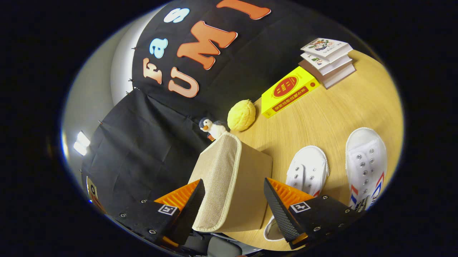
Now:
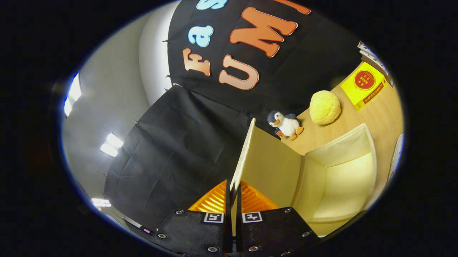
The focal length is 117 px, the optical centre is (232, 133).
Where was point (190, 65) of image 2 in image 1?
[147, 73]
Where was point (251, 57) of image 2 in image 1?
[193, 69]
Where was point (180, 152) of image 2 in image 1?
[134, 151]
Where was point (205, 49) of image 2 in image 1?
[159, 60]
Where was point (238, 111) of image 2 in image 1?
[185, 116]
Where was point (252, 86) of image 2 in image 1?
[194, 94]
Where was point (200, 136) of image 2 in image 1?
[150, 138]
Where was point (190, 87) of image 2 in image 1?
[147, 92]
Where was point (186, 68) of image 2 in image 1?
[144, 75]
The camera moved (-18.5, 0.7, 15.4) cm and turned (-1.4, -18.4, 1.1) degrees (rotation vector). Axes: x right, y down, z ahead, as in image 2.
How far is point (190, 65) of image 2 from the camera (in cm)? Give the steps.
In image 1: (147, 73)
Lens distortion: too large to triangulate
Depth by eye ≈ 83.3 cm
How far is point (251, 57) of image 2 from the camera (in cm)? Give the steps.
In image 1: (193, 69)
Lens distortion: too large to triangulate
Depth by eye ≈ 59.3 cm
